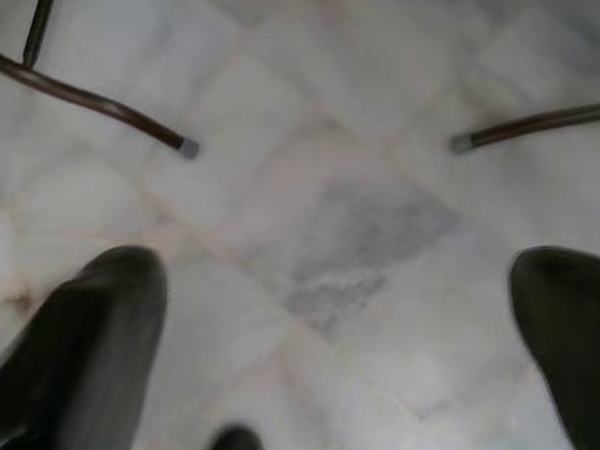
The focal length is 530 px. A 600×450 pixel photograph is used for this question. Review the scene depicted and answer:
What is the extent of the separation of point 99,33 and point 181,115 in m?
0.203

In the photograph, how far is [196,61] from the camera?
818 mm

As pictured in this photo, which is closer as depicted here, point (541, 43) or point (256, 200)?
point (256, 200)

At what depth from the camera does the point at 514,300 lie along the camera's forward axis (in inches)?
4.08

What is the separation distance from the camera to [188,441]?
0.626 m

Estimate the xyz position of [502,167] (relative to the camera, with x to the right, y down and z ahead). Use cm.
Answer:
(29.1, -8.1, 79.0)

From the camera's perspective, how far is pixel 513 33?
88.2cm

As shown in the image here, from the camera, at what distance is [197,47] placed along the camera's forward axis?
82.6 centimetres

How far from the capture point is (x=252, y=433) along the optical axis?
0.632 metres

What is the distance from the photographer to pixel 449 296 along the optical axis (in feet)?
2.265

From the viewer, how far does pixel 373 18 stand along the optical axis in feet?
2.852

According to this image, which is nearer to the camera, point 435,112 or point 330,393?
point 330,393

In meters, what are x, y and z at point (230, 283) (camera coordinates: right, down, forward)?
(-0.092, 0.079, 0.688)

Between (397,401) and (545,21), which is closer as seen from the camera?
(397,401)

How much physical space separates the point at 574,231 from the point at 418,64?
337mm

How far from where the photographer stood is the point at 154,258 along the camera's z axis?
97 millimetres

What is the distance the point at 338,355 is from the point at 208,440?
7.52 inches

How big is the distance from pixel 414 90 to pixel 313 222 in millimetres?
279

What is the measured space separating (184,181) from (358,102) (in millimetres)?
288

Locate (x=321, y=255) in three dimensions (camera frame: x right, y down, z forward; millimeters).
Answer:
(28, 42, 705)

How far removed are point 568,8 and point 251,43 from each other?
1.685 feet
